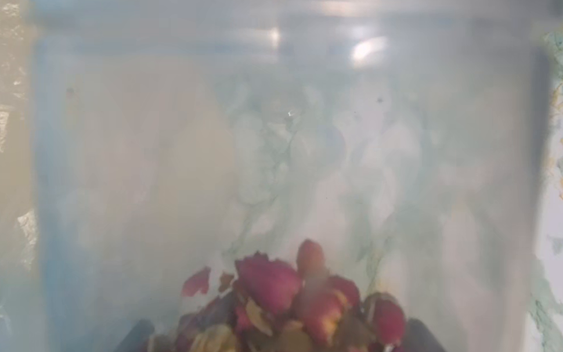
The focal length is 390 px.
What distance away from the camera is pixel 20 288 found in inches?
6.48

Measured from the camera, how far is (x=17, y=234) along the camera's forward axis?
15.6 cm

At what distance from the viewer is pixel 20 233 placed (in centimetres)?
15.7

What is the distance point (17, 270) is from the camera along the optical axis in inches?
6.32

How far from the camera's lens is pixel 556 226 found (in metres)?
0.311

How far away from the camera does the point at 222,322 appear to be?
22.4 cm

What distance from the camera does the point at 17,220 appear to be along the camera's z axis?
15.6 cm

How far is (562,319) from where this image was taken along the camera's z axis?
281 mm
